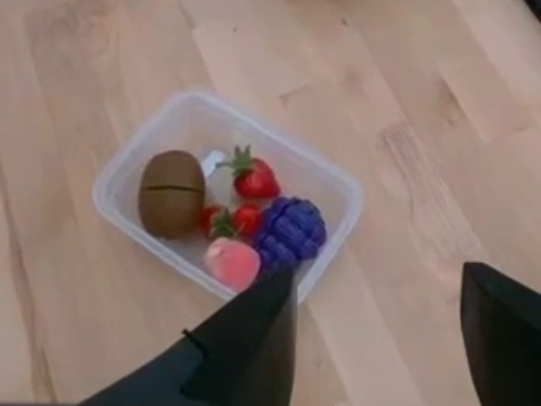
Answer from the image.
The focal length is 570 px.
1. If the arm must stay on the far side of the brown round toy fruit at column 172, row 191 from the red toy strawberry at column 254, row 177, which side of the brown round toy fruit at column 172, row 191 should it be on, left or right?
Left.
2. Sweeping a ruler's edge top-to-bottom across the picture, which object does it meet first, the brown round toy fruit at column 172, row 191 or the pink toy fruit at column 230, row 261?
The brown round toy fruit.
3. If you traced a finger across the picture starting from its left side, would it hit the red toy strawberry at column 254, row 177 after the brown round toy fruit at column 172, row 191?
Yes.
